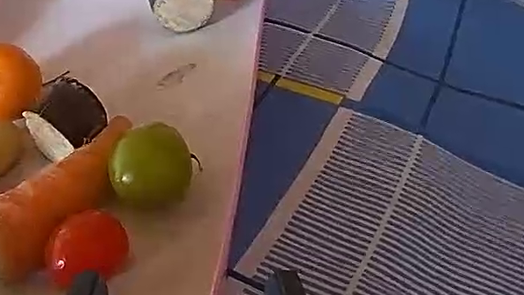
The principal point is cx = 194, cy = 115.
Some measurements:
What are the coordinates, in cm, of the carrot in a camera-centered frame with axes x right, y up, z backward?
-5.2, -2.4, -19.4
